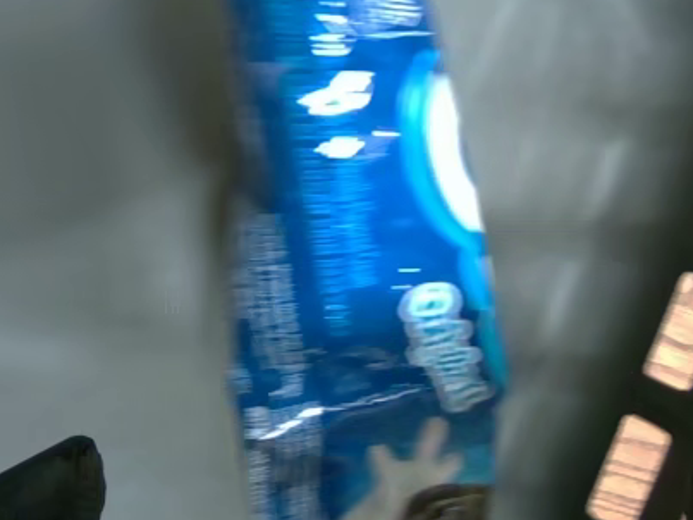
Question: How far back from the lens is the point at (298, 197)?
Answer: 3.6 in

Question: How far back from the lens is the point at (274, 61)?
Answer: 3.5 in

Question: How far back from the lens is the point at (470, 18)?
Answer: 5.4 in

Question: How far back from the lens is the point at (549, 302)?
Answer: 5.8 in

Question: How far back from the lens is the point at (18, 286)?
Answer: 5.0 in

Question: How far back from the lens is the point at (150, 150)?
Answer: 5.1 in

